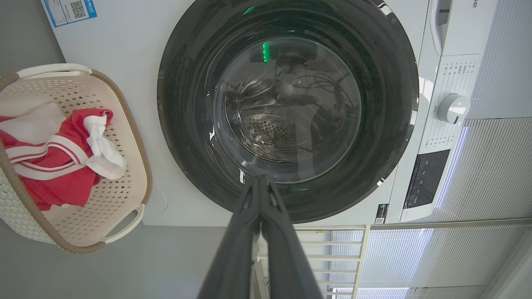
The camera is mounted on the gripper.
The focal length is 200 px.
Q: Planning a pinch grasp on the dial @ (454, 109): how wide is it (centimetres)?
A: Somewhere near 5.0 cm.
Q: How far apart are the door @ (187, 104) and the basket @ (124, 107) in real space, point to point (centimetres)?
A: It comes to 14.4 cm.
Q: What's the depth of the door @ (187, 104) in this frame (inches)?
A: It's 14.4 in away.
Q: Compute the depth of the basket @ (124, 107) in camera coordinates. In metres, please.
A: Depth: 0.400 m.
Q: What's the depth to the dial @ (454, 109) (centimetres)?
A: Roughly 34.6 cm from the viewpoint.
